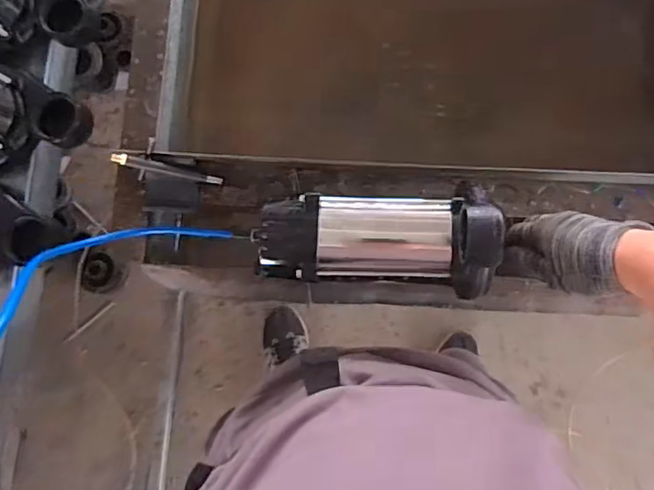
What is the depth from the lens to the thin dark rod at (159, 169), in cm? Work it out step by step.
Edge pixels: (110, 155), (223, 183)
Real size across the line of sight: about 12.6 cm
Size in pixels = sqrt((223 - 110)^2 + (183 - 155)^2) = 116 px
Focal length: about 550 px
Distance from the camera = focal length * real size / size in pixels = 550 * 12.6 / 116 = 59.7 cm
